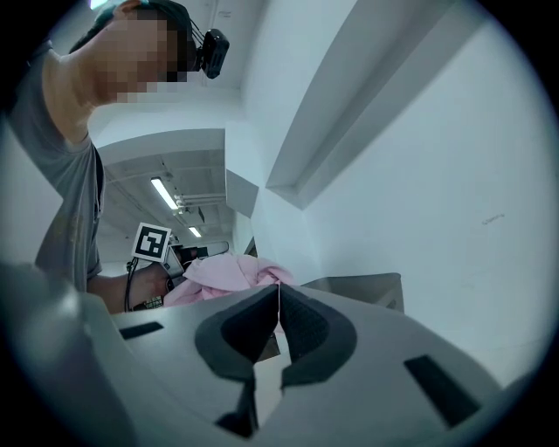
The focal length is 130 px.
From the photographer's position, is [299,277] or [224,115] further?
[224,115]

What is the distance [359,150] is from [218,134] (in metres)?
1.026

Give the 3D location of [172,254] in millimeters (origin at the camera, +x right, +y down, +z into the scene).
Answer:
(-196, 63, 204)

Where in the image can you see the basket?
(371, 284)

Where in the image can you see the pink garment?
(230, 271)

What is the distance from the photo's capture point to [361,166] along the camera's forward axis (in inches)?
12.81

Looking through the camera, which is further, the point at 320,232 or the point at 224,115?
the point at 224,115

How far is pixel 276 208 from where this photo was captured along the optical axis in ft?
2.062

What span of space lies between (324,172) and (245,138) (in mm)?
615

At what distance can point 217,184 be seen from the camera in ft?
9.011

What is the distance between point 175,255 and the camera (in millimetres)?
216

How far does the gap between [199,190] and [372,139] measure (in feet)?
11.125

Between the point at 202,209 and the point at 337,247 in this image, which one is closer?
the point at 337,247

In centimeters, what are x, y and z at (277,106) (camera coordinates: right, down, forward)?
(-0.1, -44.7, 42.0)

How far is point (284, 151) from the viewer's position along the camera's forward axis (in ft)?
1.527

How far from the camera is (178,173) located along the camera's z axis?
86.00 inches

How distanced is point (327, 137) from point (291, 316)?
53.6 cm

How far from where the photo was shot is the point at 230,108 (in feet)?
3.292

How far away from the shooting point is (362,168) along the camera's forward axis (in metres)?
0.325
